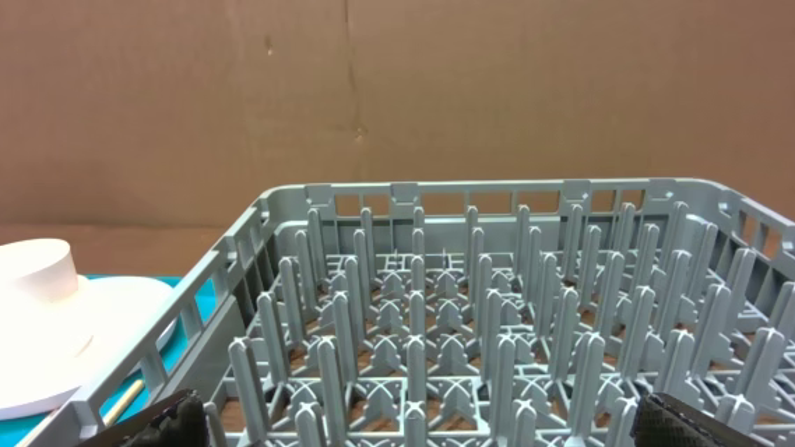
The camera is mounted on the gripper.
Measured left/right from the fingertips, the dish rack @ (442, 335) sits 1.6 centimetres to the right.
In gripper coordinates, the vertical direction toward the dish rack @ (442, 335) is down.
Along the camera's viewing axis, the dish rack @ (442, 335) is 36.4 centimetres out.
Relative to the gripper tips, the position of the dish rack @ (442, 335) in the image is higher.
